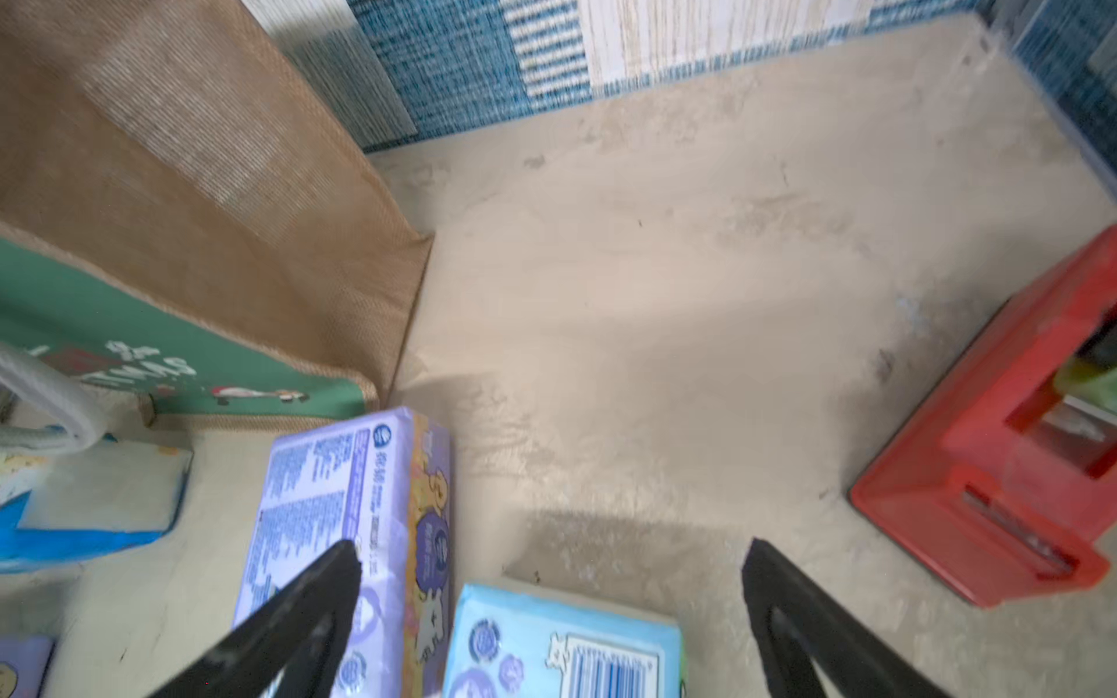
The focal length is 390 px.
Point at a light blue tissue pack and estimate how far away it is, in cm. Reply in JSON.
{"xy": [537, 643], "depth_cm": 16.4}
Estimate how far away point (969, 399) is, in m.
0.17
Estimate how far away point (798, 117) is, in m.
0.32
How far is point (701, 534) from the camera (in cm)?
21.8
